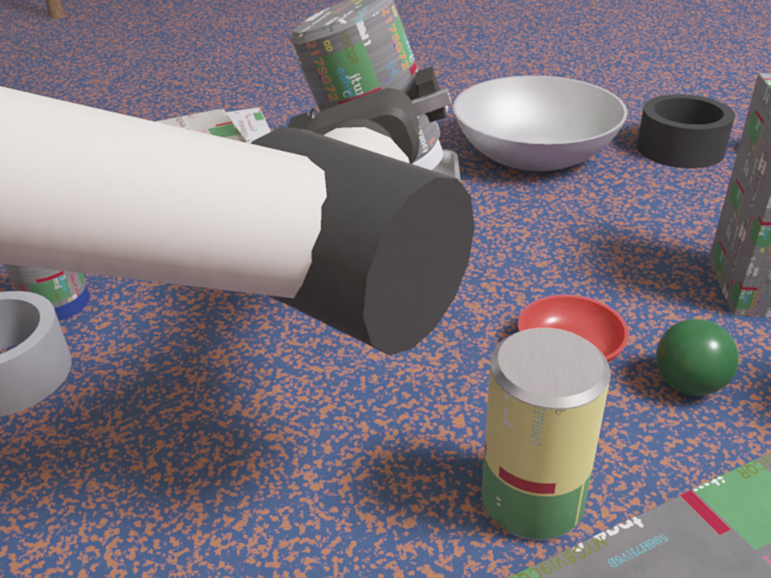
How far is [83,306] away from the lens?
0.679 metres

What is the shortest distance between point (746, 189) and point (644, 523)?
0.313m

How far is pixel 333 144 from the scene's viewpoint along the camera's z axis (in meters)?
0.397

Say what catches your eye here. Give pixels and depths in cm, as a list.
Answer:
- ball (697, 357): 53.4 cm
- can (542, 430): 41.0 cm

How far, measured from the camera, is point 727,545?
0.436m

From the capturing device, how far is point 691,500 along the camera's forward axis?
0.462m

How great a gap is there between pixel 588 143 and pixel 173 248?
1.873 ft

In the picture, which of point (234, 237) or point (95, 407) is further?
point (95, 407)

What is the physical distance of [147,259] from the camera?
0.333 meters

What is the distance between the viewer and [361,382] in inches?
23.26

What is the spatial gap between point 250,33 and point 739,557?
1139 mm

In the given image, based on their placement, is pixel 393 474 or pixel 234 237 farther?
pixel 393 474

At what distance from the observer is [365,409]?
56.7 cm

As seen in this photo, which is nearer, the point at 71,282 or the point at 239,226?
the point at 239,226

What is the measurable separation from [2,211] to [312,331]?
1.202 feet

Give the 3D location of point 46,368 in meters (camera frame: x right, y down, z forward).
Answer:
(-0.260, 0.061, 0.581)

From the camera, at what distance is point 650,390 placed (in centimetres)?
57.4

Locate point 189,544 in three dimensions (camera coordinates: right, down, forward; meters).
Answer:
(-0.123, 0.161, 0.476)
